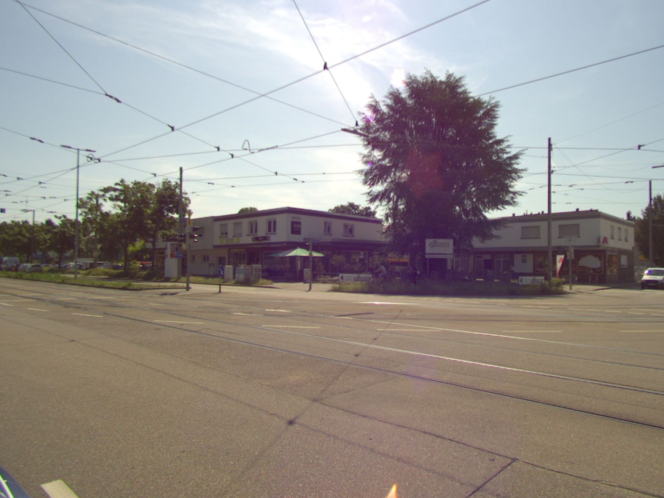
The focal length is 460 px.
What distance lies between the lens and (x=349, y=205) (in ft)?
227

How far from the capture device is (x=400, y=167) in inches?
1752

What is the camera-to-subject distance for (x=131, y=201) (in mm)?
49854

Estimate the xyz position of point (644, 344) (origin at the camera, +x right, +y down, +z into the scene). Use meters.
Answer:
(6.27, 1.85, 8.83)

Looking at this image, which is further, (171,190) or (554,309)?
(171,190)

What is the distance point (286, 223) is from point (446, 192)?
15548mm

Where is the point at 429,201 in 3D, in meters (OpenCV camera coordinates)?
(8.10, -3.82, 37.70)

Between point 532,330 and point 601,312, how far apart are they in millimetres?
6585

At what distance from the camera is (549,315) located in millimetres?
15035

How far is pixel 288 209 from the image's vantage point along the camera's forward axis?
149 feet

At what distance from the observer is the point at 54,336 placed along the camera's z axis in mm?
10084

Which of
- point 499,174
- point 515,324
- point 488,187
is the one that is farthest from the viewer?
point 499,174

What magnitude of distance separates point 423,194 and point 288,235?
14896 millimetres

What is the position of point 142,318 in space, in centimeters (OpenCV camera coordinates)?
(-549, 196, 1406)

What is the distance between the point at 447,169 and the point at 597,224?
19214 millimetres

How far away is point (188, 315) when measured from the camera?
1499cm

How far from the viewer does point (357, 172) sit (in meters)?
40.3

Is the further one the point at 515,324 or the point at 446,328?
the point at 515,324

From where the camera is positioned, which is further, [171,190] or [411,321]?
[171,190]

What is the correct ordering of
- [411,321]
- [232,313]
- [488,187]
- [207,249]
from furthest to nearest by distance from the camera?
[207,249] → [488,187] → [232,313] → [411,321]

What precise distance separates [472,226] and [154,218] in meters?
33.5

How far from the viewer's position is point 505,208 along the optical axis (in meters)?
38.3

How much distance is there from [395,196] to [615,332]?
34.0m
